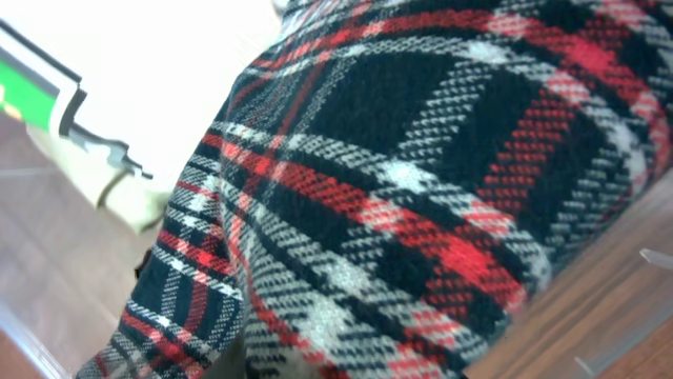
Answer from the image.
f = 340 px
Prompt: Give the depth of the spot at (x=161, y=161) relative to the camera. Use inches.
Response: About 7.7 in.

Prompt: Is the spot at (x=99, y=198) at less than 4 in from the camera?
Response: Nope.

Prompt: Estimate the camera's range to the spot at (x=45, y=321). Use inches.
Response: About 7.3 in.

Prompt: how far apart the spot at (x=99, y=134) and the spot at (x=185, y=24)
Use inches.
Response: About 3.1 in.

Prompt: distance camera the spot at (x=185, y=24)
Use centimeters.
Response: About 18.2 cm.

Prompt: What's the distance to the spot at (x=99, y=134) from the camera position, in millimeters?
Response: About 193 mm.

